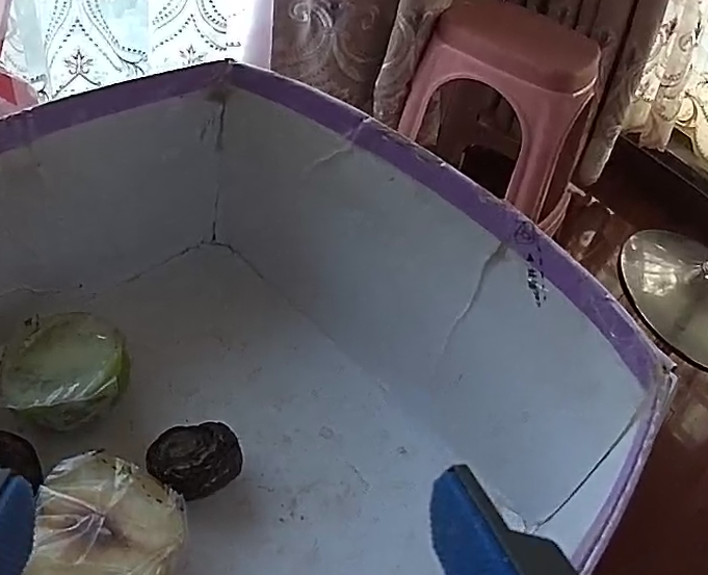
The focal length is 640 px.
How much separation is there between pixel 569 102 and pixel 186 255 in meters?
0.829

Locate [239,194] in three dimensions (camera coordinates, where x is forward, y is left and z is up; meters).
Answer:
(0.332, 0.059, 0.049)

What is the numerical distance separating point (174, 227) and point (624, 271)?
4.208ft

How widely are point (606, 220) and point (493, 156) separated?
344 mm

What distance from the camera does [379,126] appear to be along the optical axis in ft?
0.874

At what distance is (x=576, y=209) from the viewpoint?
1569mm

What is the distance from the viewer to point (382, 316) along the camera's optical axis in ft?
0.990

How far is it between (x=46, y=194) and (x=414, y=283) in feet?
0.556

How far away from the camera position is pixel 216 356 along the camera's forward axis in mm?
307

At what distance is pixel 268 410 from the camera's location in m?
0.291

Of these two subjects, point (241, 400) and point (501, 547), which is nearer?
point (501, 547)

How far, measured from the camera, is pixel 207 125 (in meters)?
0.303

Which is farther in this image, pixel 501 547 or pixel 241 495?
pixel 241 495

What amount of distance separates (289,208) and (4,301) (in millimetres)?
148

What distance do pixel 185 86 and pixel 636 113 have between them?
146.4cm

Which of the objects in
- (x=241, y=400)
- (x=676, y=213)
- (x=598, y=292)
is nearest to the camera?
(x=598, y=292)

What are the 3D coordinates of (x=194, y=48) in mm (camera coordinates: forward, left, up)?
(1113, 283, 450)

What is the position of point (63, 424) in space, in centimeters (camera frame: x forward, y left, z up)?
(24.3, 11.9, -5.7)

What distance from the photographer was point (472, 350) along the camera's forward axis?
0.272m

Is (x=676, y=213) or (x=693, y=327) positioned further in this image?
(x=676, y=213)

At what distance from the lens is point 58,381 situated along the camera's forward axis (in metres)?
0.240

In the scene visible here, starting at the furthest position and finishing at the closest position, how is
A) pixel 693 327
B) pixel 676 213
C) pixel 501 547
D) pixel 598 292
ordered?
pixel 676 213 → pixel 693 327 → pixel 598 292 → pixel 501 547

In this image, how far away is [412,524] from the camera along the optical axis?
0.264m
